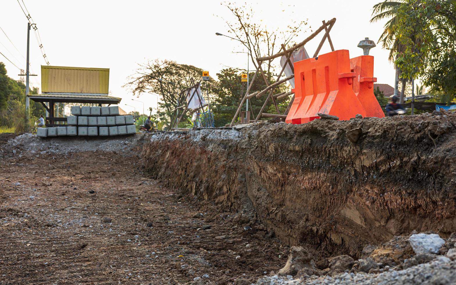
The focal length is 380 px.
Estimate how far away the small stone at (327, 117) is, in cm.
518.8
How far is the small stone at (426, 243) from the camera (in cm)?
266.6
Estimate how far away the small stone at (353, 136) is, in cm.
421.5
